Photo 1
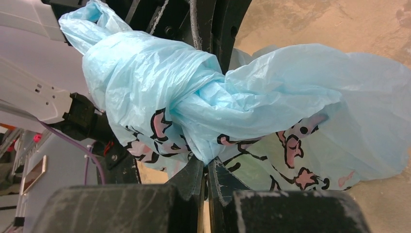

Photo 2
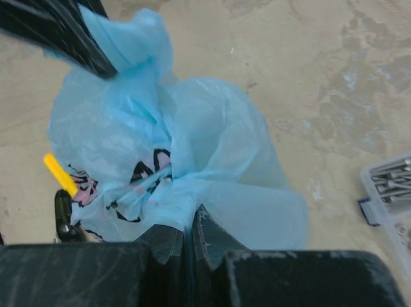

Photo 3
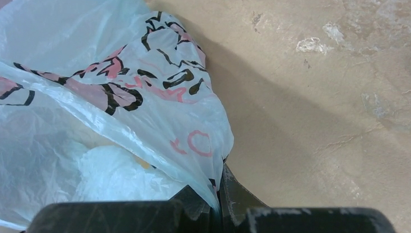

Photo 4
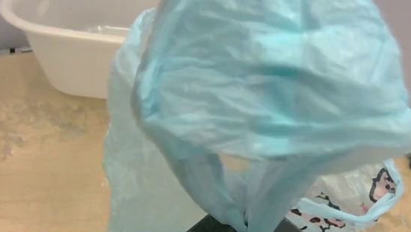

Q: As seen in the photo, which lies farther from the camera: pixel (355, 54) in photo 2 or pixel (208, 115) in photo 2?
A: Pixel (355, 54) in photo 2
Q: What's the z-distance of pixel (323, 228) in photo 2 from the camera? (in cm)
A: 29.0 cm
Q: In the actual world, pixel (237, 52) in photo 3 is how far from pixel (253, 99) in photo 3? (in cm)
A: 5.5 cm
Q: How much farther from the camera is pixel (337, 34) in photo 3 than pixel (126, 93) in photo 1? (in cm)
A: 9.7 cm
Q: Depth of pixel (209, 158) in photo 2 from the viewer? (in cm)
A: 17.5 cm
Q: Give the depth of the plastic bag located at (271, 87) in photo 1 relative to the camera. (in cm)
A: 10.1 cm
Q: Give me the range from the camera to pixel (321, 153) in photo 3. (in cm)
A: 22.9 cm
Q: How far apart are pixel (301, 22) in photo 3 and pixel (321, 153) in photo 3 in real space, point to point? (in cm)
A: 12.6 cm
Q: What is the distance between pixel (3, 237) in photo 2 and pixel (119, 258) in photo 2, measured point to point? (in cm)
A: 40.9 cm
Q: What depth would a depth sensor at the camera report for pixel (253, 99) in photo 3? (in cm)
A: 26.7 cm
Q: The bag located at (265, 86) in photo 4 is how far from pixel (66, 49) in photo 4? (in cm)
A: 46.7 cm
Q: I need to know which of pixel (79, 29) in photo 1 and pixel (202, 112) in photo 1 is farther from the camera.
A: Pixel (79, 29) in photo 1
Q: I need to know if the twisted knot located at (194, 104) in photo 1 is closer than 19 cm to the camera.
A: Yes
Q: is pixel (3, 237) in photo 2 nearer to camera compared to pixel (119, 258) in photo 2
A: No
